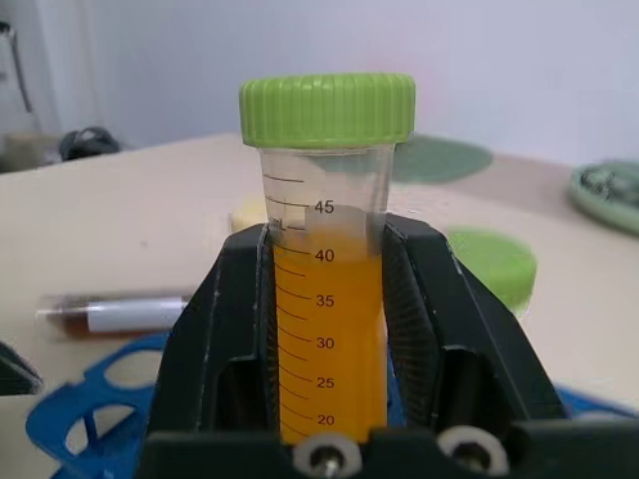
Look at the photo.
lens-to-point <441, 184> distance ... 584 mm
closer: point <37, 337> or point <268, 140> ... point <268, 140>
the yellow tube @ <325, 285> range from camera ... 98 mm
